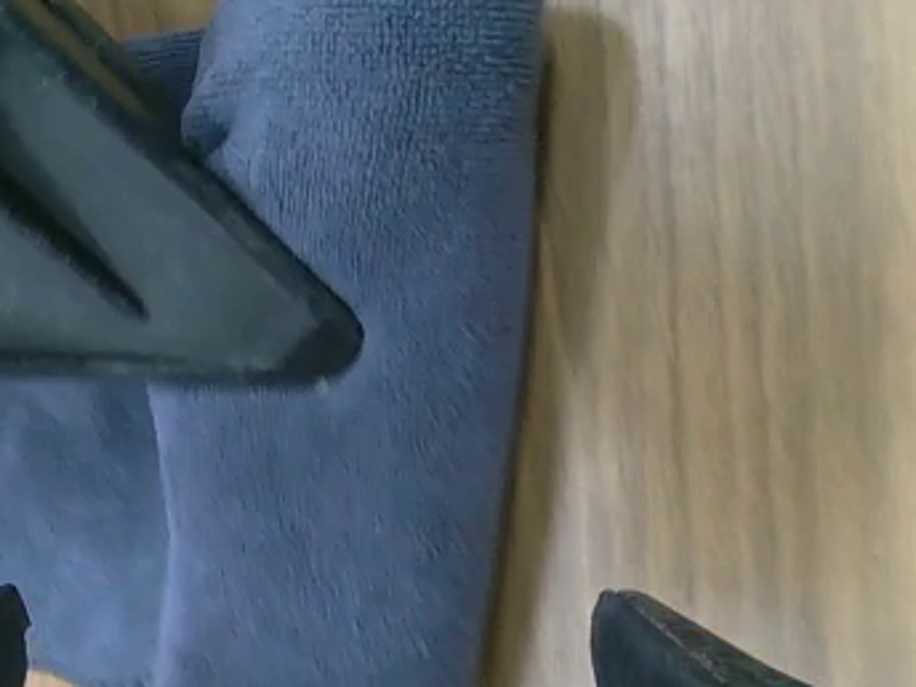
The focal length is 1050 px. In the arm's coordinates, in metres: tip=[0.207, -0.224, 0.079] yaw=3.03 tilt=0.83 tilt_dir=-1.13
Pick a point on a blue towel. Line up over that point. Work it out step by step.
Blue towel: at (267, 560)
Spot straight below the gripper: (421, 548)
Gap right in the image: about -0.024 m
Gap up in the image: about -0.003 m
Image right, in the arm's axes = (cos(yaw), sin(yaw)) = (cos(3.03), sin(3.03)) = (-0.994, 0.111)
Image up, in the arm's axes = (-sin(yaw), cos(yaw)) = (-0.111, -0.994)
Move = gap right * image right + gap up * image up = -0.024 * (-0.994, 0.111) + (-0.003) * (-0.111, -0.994) = (0.024, 0.000) m
Goal = tip + move = (0.207, -0.224) + (0.024, 0.000) = (0.231, -0.224) m
Length of the move = sqrt(0.024^2 + 0.000^2) = 0.024 m
Lined up before moving (within 0.02 m)? 0.024 >= 0.02, so no
